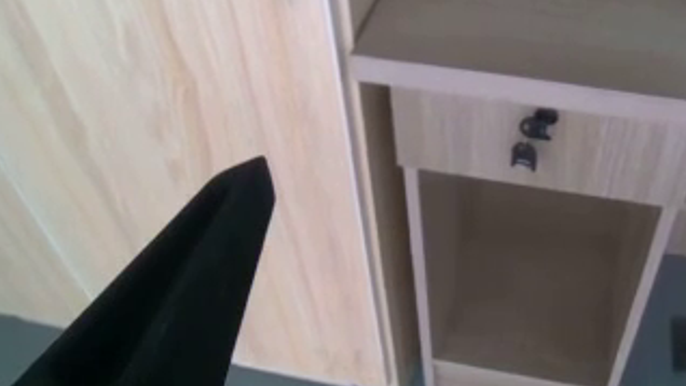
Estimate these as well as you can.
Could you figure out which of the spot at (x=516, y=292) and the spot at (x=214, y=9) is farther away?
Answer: I'd go with the spot at (x=516, y=292).
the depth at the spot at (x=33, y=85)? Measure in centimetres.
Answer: 72.0 cm from the camera.
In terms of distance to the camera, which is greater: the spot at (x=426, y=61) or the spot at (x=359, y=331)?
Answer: The spot at (x=359, y=331) is farther.
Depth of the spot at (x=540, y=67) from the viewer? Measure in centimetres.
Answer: I'd say 55.1 cm.
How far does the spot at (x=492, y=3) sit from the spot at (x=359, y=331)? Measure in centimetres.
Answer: Somewhere around 44.3 cm.
